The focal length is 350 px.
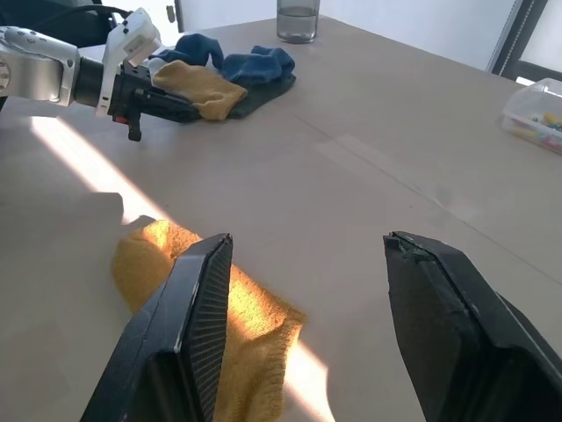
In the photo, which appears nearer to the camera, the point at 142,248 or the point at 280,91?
the point at 142,248

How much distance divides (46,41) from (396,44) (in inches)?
24.20

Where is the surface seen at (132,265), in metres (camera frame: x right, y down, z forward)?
(-0.101, 0.039, 0.243)

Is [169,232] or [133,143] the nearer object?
[169,232]

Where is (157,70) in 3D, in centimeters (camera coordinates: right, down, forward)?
(-17.2, -20.4, 50.4)

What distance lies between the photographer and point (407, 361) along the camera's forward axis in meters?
0.081

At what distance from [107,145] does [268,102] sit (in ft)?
0.704

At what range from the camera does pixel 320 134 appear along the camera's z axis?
16.50 inches

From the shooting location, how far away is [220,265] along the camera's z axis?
8.8cm

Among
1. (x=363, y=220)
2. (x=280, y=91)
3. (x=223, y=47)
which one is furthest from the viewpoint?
(x=223, y=47)

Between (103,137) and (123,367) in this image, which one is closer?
(123,367)

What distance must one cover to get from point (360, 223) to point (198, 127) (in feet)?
0.769

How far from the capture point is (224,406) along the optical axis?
0.608ft

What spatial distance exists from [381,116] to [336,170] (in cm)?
14.5

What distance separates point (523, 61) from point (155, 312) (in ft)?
2.849

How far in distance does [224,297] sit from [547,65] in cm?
84.5

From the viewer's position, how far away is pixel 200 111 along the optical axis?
0.417 metres

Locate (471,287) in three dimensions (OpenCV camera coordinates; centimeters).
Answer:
(3.8, 1.5, 6.6)

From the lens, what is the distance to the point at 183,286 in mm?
71

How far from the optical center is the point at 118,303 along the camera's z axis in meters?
0.241

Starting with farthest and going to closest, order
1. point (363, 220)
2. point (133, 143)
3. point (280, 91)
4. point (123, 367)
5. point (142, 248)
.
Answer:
point (280, 91) → point (133, 143) → point (363, 220) → point (142, 248) → point (123, 367)

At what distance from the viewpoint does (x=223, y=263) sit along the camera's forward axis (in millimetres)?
91

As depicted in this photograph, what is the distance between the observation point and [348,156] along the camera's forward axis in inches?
15.15
